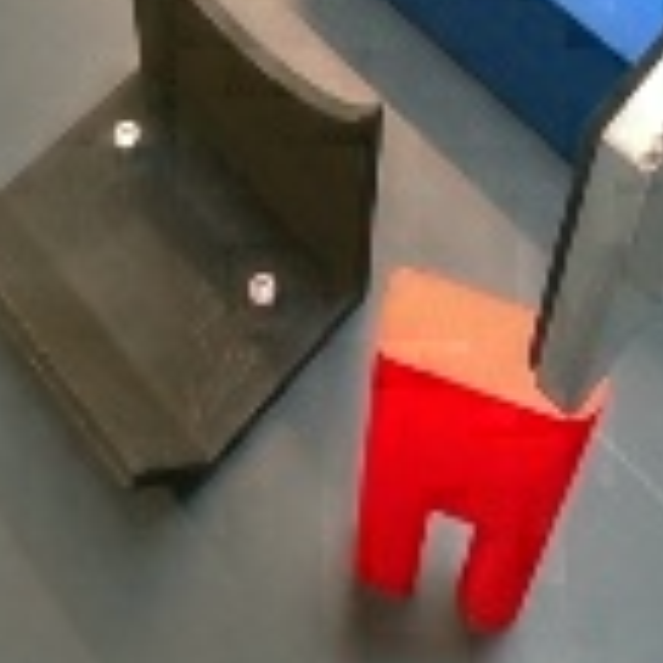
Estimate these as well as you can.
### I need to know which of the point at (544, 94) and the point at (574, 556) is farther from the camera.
the point at (544, 94)

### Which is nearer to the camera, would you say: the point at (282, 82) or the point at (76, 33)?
the point at (282, 82)

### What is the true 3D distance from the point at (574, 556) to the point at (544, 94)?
13.6 centimeters

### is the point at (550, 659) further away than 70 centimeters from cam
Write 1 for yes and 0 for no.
0

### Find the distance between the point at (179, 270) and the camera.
33.9 centimeters

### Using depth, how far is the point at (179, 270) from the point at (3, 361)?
6.6 centimeters

